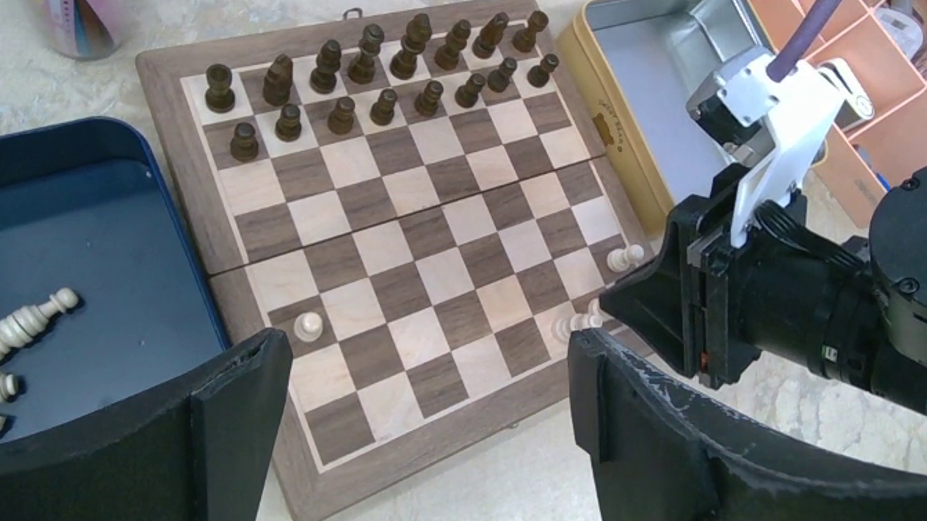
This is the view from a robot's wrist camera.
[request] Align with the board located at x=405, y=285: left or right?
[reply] left
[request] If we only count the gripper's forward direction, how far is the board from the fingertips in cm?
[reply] 14.3
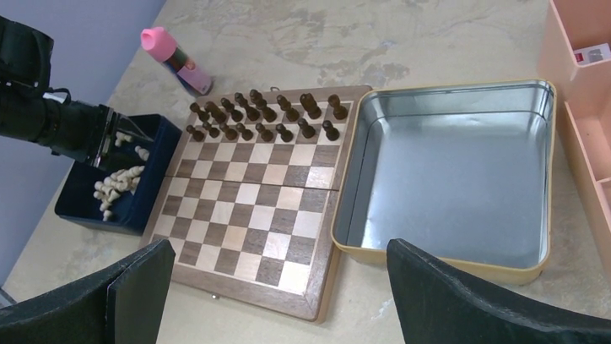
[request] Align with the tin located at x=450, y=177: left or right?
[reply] right
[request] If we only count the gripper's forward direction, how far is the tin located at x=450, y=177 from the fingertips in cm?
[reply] 18.4
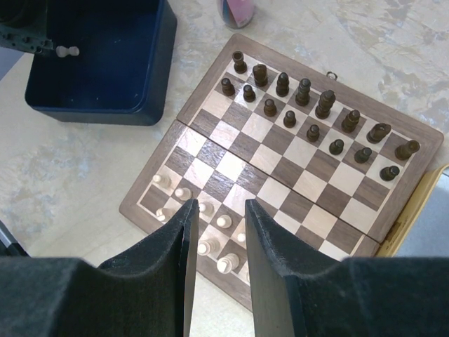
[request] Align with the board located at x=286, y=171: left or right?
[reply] right
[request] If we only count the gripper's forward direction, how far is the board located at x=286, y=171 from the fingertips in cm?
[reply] 14.7
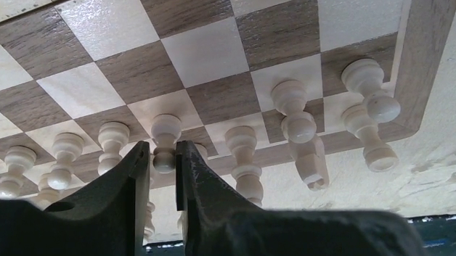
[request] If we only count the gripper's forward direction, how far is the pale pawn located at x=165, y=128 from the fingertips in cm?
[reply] 1.2
